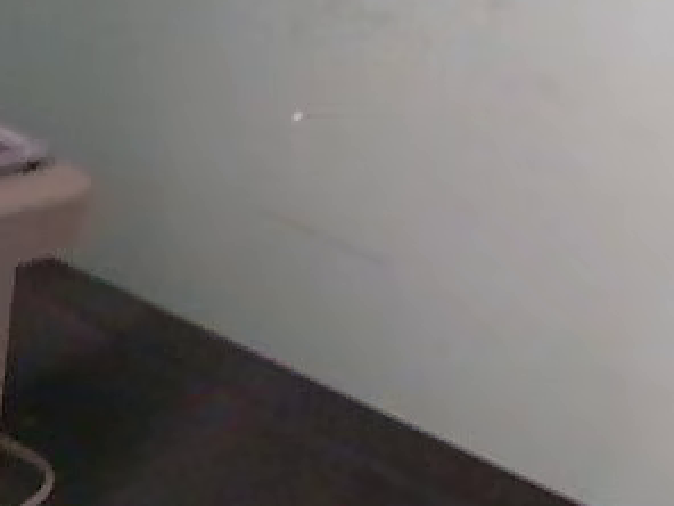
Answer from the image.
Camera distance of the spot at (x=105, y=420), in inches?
About 15.8 inches

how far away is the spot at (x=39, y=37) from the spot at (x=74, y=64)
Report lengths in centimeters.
About 4.0 centimeters

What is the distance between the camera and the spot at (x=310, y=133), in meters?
About 0.767 meters

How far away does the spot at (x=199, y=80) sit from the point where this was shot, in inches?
About 31.3 inches

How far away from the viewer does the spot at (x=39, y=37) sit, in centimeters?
About 85.2 centimeters

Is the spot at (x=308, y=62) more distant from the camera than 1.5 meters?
No

